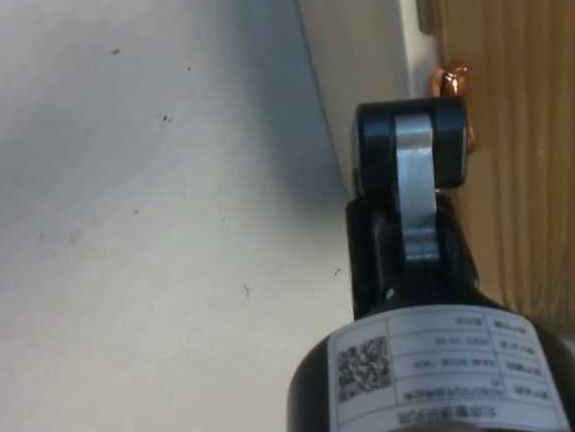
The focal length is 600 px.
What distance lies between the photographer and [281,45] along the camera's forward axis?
0.366 metres

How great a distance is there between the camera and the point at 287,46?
0.368 meters

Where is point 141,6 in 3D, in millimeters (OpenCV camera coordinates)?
(-75, -108, 319)

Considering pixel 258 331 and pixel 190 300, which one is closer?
pixel 190 300

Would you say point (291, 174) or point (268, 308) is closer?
point (291, 174)

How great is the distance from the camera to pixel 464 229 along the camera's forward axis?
31.2cm

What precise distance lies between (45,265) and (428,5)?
25.1 cm

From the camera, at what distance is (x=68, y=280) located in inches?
14.34

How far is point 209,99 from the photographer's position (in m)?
0.358

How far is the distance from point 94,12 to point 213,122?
0.089 m

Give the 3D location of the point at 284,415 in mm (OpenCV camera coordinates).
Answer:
(-3, 170, 513)

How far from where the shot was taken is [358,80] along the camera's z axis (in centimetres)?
31.3

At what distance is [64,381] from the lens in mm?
393

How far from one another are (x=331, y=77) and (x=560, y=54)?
157mm

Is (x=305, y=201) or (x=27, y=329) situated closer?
(x=27, y=329)

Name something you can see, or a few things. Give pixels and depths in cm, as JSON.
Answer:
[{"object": "small copper knob", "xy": [452, 81], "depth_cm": 24.5}]

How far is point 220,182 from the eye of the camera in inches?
15.19

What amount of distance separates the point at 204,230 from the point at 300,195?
0.072 metres
